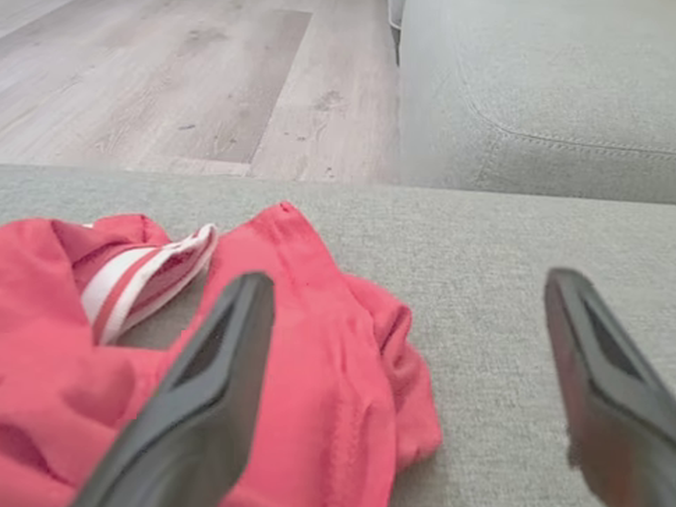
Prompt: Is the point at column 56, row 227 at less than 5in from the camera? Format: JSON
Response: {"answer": false}

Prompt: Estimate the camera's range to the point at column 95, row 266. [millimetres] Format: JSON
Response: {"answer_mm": 229}

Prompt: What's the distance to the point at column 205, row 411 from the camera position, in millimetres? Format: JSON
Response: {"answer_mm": 82}

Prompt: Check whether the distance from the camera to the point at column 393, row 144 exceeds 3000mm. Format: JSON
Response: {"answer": false}

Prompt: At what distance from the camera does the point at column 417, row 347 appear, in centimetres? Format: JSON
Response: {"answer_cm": 24.1}

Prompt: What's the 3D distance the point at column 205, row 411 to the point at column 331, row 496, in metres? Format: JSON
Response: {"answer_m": 0.091}

